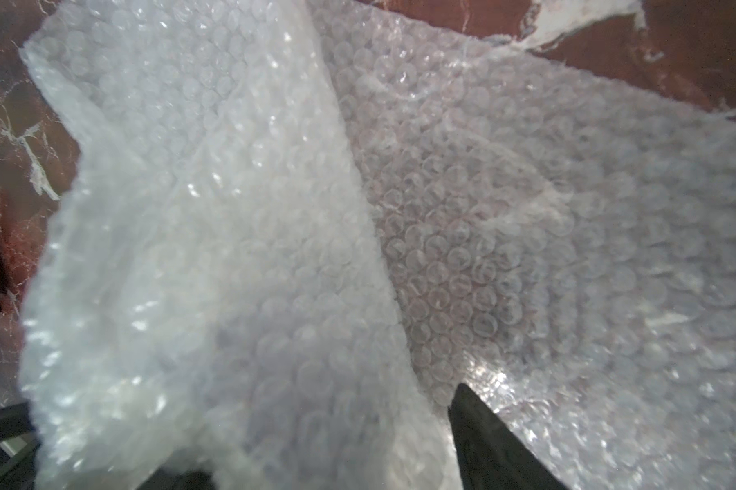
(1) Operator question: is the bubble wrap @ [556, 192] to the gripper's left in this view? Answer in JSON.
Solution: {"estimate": false}
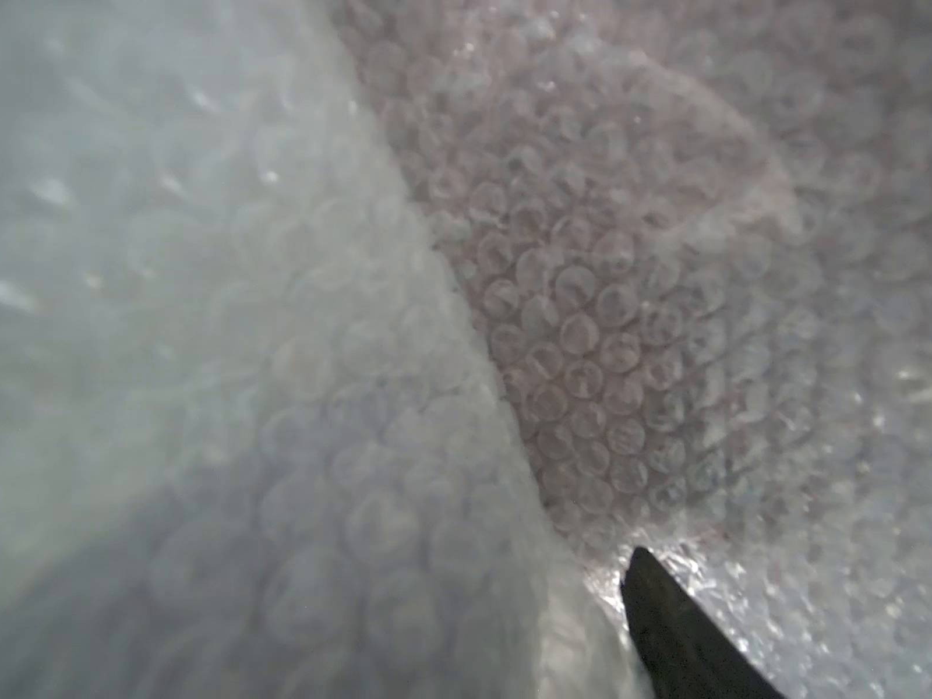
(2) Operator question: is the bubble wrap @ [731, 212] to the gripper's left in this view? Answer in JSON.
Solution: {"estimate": false}
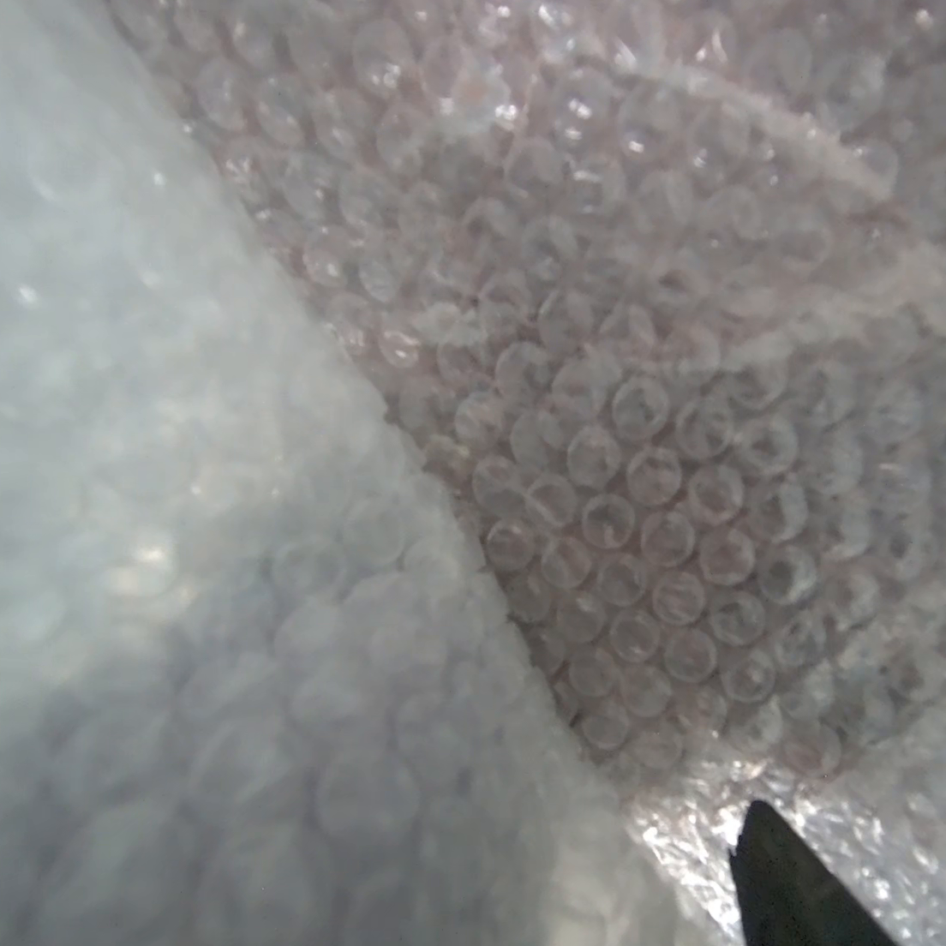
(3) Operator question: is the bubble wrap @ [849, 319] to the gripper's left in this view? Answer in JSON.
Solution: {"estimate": false}
